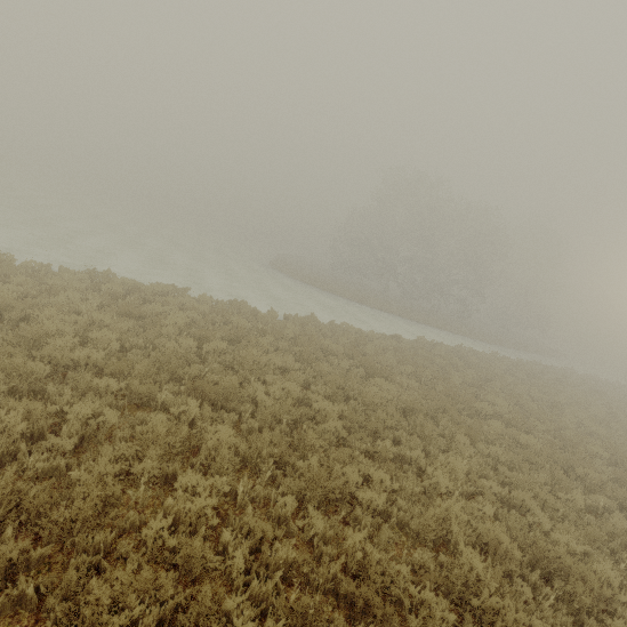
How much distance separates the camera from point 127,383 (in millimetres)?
7296

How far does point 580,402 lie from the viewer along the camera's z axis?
19913 mm

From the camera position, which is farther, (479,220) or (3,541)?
(479,220)

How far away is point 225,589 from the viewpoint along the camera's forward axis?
4.32 meters

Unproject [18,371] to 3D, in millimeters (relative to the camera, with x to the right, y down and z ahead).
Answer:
(-4847, 958, 6349)

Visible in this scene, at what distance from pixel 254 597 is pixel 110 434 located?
3634 millimetres

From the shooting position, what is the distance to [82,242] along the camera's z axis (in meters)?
21.8

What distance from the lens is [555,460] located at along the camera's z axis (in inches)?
426

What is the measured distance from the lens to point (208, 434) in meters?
6.63

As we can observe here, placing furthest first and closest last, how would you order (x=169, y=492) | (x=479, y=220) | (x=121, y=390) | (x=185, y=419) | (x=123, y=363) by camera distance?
(x=479, y=220) → (x=123, y=363) → (x=121, y=390) → (x=185, y=419) → (x=169, y=492)

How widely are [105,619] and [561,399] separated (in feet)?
68.1

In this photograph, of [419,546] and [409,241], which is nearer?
[419,546]

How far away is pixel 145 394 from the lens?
7183 mm

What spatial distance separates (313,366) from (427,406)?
3.82m

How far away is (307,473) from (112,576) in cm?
286

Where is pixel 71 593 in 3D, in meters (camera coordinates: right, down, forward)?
(-2.29, 2.66, 3.66)

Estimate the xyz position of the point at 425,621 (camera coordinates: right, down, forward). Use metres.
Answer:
(1.33, 3.64, 4.31)

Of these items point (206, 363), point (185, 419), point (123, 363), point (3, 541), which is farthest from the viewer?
point (206, 363)

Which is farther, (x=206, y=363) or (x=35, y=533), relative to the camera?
(x=206, y=363)

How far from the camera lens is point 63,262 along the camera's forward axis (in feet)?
54.2

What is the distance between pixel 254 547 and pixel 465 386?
40.3 feet
